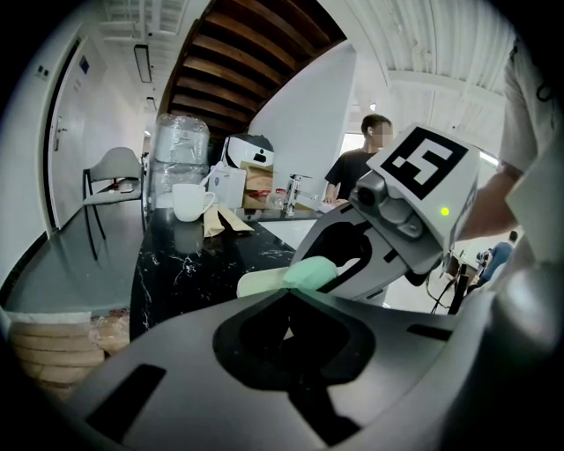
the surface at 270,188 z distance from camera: 1349 millimetres
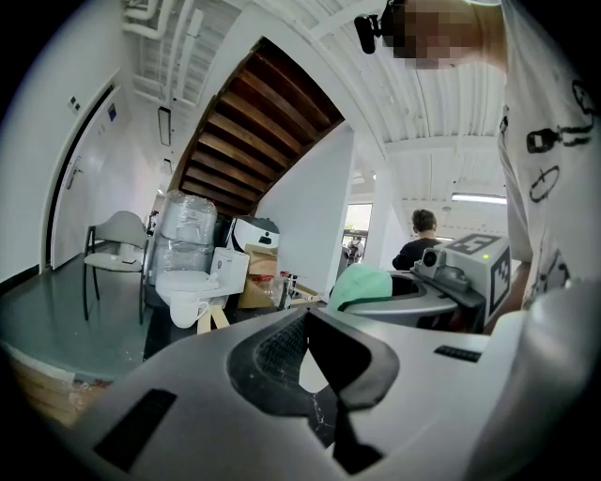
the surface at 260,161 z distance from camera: 1816 millimetres
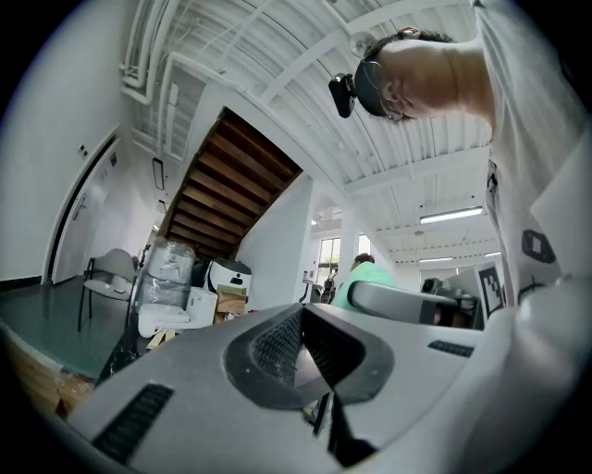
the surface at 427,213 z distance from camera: 2152 millimetres
